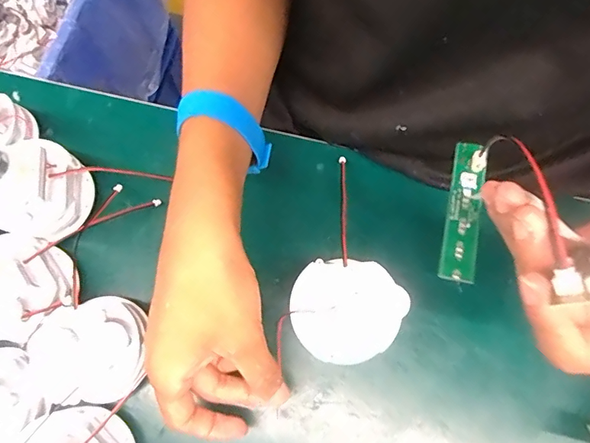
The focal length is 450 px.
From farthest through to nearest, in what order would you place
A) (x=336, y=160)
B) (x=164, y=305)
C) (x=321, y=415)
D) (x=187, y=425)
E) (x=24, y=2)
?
(x=24, y=2) > (x=336, y=160) > (x=321, y=415) > (x=187, y=425) > (x=164, y=305)

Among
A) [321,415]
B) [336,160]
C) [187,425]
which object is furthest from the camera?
[336,160]

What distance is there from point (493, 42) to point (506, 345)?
20.8cm

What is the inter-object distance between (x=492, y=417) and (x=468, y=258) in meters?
0.140

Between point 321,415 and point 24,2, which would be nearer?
point 321,415

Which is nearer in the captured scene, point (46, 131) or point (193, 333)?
point (193, 333)

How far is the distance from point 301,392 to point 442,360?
3.98 inches

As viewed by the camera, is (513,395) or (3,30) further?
(3,30)

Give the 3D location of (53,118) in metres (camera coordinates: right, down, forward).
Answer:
(-0.206, -0.087, 0.384)

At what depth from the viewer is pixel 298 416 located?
0.312 metres

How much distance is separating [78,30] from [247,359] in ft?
1.910

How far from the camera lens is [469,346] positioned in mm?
324

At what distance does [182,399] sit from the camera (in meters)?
0.256

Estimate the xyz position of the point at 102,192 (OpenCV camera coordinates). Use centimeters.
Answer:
(-15.0, -2.2, 35.1)

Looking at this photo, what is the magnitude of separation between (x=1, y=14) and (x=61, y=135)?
2.444 ft

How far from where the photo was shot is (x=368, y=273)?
0.291 meters

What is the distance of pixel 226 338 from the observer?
0.802 feet

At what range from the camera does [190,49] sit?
29.5 cm

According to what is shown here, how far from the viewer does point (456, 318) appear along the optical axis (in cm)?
33.1

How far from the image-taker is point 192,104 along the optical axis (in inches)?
10.61

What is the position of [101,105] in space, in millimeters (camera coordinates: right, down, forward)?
(-164, -98, 382)

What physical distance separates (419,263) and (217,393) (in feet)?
0.559

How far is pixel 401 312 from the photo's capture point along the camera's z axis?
10.76 inches
